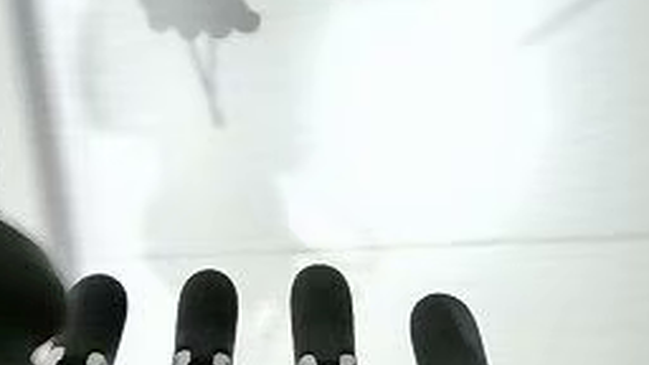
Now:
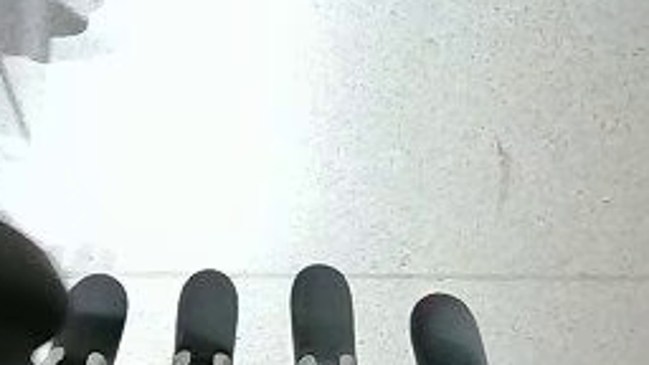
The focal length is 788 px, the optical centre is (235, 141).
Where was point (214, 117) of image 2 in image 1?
[558, 80]
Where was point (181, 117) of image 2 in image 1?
[523, 84]
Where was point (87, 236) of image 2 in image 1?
[441, 207]
